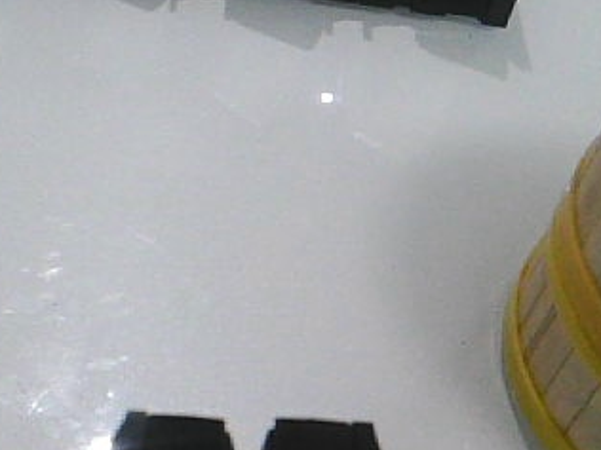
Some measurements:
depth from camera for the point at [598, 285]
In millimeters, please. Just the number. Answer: 349
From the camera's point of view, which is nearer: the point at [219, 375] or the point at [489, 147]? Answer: point at [219, 375]
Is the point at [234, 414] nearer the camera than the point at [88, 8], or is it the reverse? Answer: point at [234, 414]
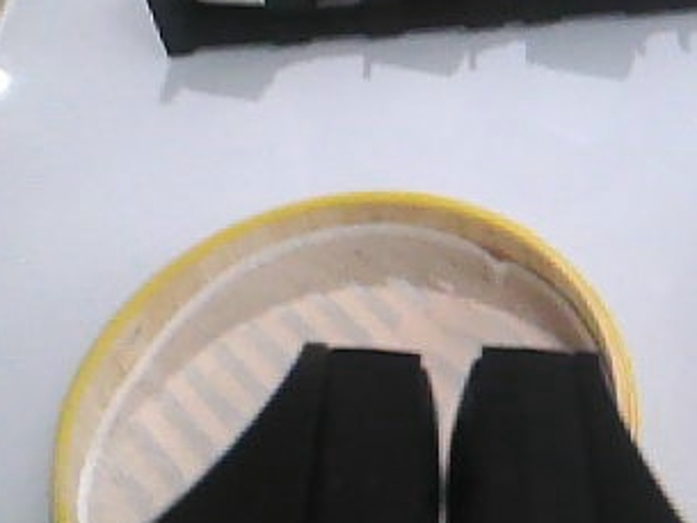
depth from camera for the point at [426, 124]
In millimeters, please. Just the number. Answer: 610
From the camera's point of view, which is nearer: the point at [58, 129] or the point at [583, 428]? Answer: point at [583, 428]
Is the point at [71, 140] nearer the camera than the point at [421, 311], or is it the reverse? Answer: point at [421, 311]
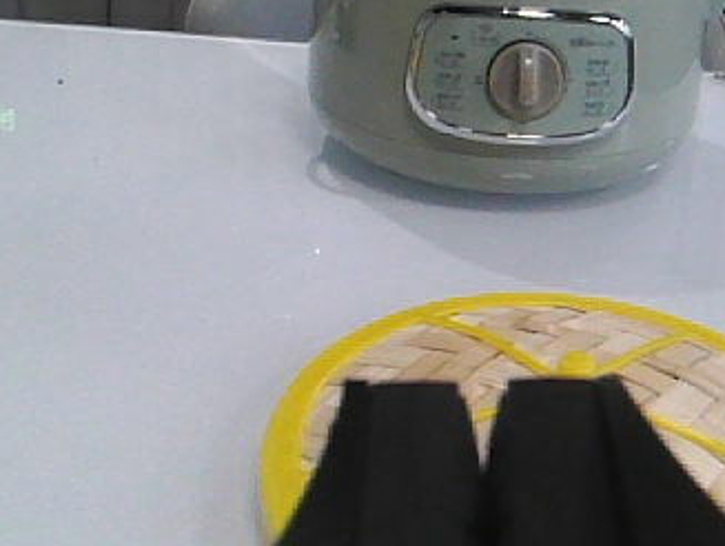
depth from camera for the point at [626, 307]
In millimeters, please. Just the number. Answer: 480
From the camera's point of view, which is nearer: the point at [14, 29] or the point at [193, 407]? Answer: point at [193, 407]
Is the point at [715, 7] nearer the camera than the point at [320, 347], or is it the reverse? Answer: point at [320, 347]
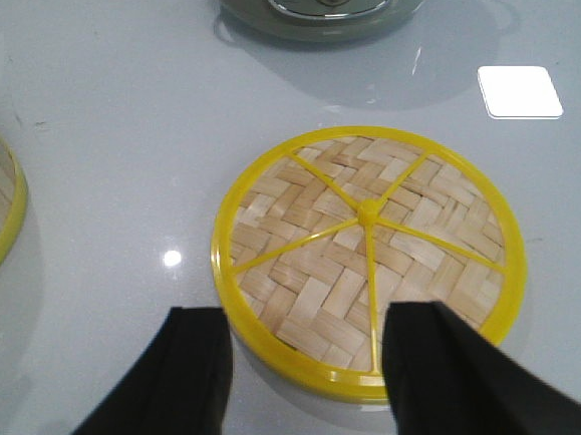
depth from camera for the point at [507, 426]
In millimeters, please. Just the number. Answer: 70
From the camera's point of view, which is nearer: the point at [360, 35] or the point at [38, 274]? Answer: point at [38, 274]
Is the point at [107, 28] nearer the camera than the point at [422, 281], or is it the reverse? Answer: point at [422, 281]
